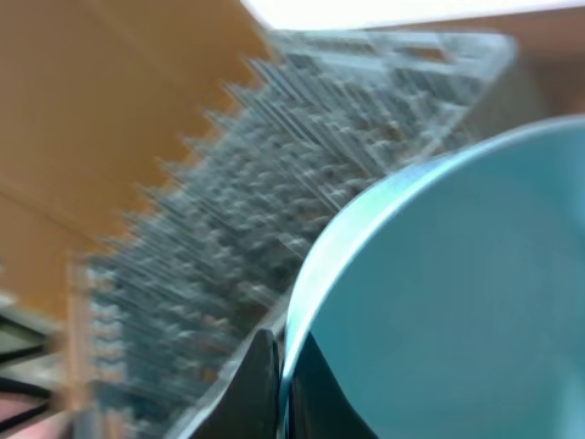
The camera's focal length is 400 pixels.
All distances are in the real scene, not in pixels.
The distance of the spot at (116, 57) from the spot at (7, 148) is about 26.9 centimetres.
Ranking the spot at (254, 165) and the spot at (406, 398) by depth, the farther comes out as the spot at (254, 165).
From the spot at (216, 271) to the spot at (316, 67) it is 29.7 centimetres.
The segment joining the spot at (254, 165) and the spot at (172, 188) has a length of 19.6 centimetres.
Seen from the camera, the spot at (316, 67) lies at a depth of 51.7 centimetres.
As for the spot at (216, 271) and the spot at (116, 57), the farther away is the spot at (116, 57).
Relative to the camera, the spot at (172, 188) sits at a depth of 70.5 centimetres.
